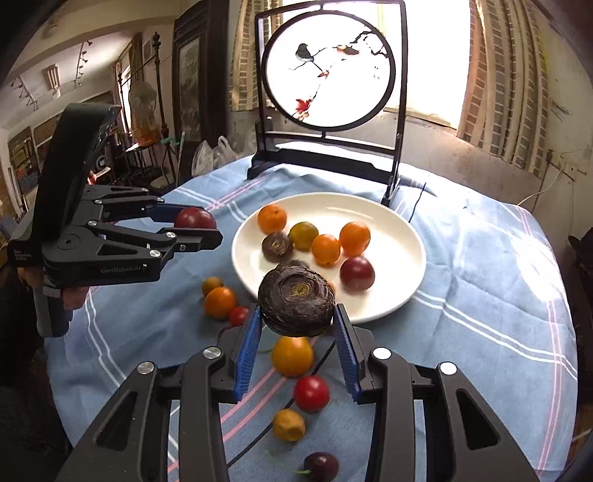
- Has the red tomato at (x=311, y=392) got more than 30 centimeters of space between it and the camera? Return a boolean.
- false
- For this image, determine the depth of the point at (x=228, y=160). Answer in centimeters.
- 123.0 centimeters
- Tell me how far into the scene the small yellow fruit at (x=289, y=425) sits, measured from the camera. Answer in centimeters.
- 13.7 centimeters
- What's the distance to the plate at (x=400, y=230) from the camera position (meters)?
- 0.317 meters
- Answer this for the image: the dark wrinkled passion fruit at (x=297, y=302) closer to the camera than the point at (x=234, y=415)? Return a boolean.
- true
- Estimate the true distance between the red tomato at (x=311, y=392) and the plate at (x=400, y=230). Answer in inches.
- 10.2 inches
